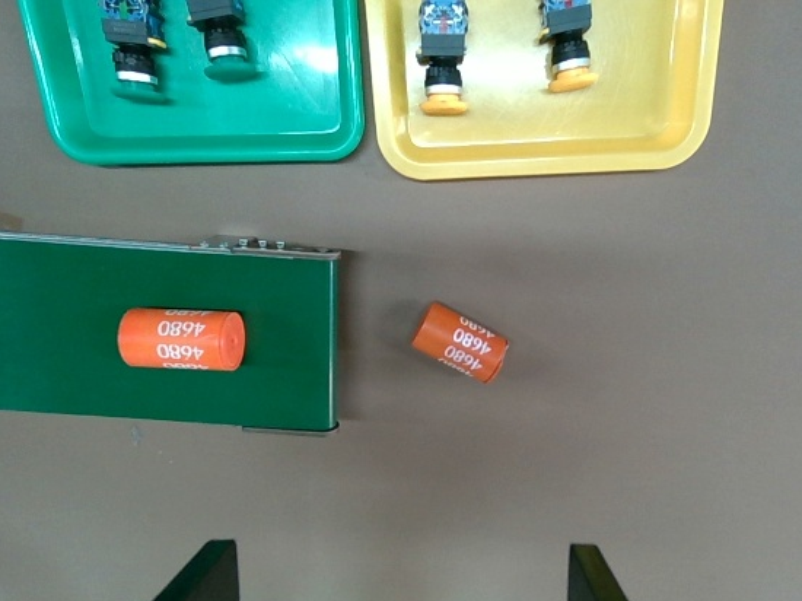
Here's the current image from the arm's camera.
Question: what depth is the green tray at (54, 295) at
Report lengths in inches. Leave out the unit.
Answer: 17.7

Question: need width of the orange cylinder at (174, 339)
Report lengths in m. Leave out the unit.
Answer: 0.046

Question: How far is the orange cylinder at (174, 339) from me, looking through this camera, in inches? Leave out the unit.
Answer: 17.0

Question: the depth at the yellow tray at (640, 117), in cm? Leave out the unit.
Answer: 46.8

